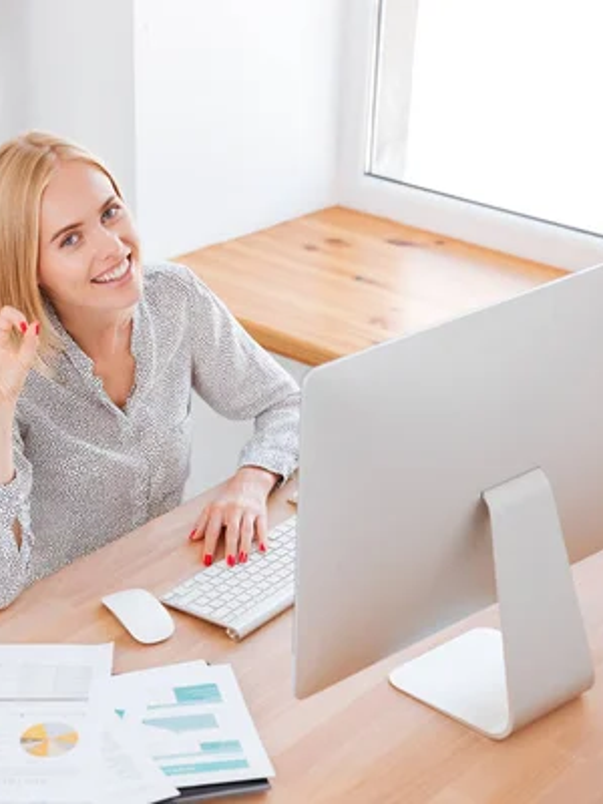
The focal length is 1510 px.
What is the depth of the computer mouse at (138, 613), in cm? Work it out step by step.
Opposite edges: (120, 591), (165, 641)
Actual span ≈ 7.9 cm
Apparent span = √((165 - 120)² + (641 - 591)²) = 67 px
Distance from the camera = focal length · actual span / apparent span = 1510 · 7.9 / 67 = 178.0 cm
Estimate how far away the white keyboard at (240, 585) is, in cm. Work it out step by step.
Opposite edges: (160, 601), (296, 520)
Actual span ≈ 18.9 cm
Apparent span = √((296 - 160)² + (601 - 520)²) = 158 px
Distance from the camera = focal length · actual span / apparent span = 1510 · 18.9 / 158 = 180.6 cm
